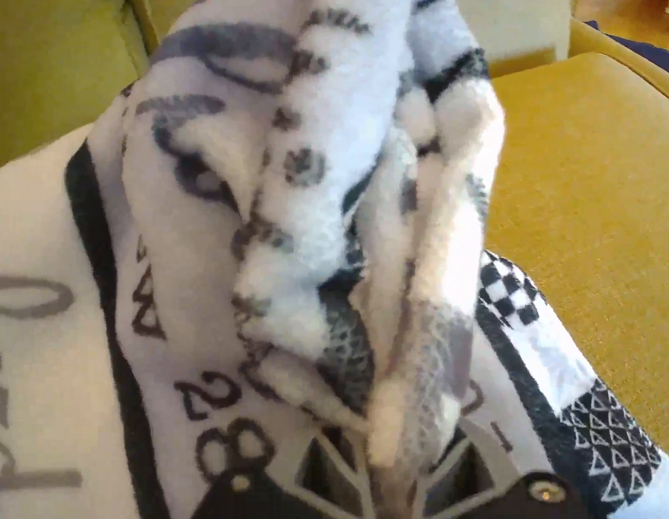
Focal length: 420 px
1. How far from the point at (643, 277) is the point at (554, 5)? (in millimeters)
507 mm
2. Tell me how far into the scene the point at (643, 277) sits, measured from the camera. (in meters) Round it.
0.27 m
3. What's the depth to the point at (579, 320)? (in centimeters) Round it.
26 cm
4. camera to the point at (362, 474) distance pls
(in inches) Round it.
3 in
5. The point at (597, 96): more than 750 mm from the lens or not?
no
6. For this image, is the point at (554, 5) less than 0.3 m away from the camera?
no
